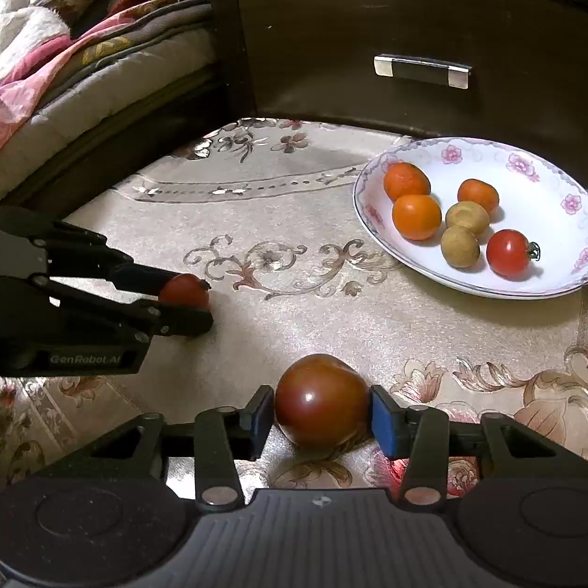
The width of the darker brownish-red fruit at (321, 395) is 3.5 centimeters.
